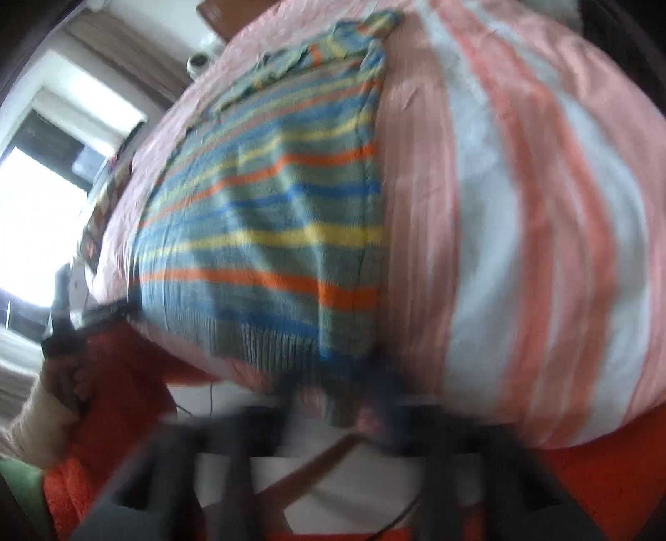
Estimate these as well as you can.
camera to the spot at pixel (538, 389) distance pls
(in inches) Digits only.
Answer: 2.7
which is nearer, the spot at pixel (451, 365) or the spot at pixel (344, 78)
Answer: spot at pixel (451, 365)
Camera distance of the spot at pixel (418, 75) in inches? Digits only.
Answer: 5.8
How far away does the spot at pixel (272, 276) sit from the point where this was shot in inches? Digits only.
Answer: 5.0
